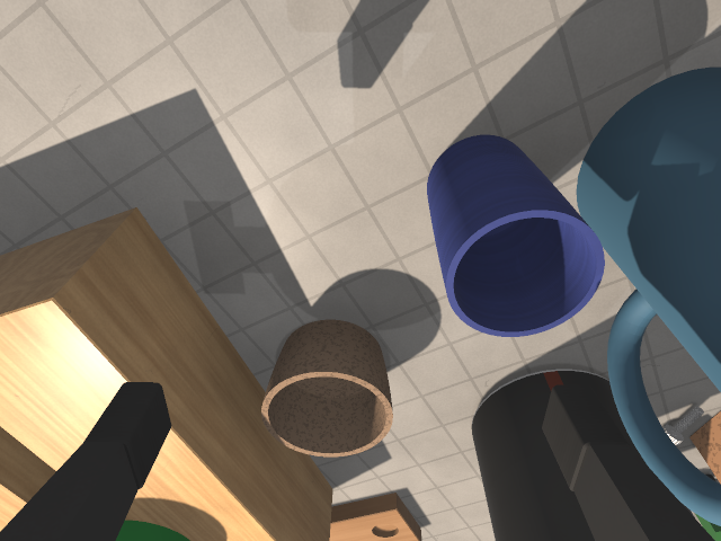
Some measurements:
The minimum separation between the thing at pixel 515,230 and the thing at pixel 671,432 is 5.7 inches.
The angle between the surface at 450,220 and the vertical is 1°.
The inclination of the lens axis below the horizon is 56°.
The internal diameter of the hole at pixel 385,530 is 0.6 inches.
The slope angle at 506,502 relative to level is 90°.
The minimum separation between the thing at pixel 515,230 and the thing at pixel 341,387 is 2.2 inches.
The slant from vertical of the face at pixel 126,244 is 0°.
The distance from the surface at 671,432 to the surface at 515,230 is 6.2 inches.
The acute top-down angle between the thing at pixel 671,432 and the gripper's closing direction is 73°.
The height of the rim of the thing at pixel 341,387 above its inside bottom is 1.1 inches.
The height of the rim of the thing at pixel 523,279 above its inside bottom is 1.9 inches.
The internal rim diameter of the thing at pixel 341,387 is 1.9 inches.
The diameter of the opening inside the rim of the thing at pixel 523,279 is 1.4 inches.
